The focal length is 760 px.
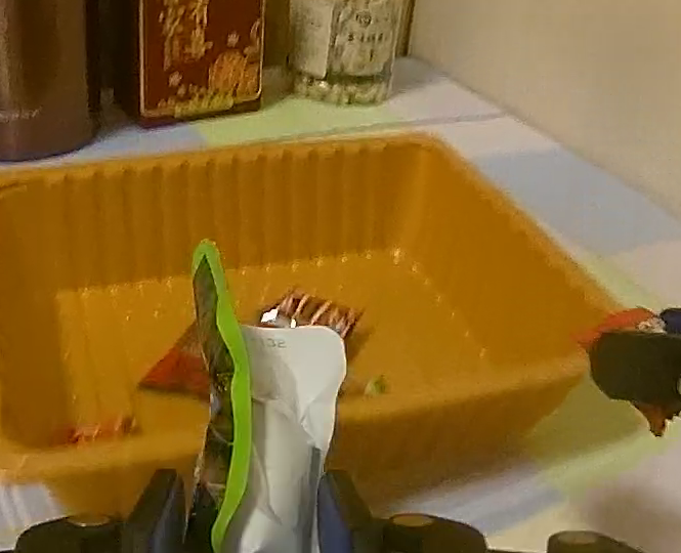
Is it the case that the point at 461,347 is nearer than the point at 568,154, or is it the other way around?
the point at 461,347

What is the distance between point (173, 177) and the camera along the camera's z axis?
0.39 metres

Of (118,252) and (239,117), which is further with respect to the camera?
(239,117)

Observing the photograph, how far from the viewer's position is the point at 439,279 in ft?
1.41

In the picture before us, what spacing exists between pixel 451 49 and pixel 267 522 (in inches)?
26.59

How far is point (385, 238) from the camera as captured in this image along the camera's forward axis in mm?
455

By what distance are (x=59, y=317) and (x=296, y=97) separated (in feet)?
1.14

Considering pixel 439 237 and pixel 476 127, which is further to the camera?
pixel 476 127

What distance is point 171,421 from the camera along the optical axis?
32.5 centimetres

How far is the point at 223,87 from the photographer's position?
0.58 m

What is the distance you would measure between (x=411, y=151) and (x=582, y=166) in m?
0.23

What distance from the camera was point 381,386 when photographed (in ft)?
1.16

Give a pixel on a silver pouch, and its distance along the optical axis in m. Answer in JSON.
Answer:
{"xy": [275, 453], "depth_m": 0.141}

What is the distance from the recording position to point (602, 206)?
0.55 m

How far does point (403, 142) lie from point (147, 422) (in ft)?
0.72

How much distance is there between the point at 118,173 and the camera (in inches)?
14.94

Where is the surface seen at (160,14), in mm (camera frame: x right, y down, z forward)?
(-127, -190, 521)

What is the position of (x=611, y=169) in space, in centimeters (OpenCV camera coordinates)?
(22.7, -8.9, 60.8)
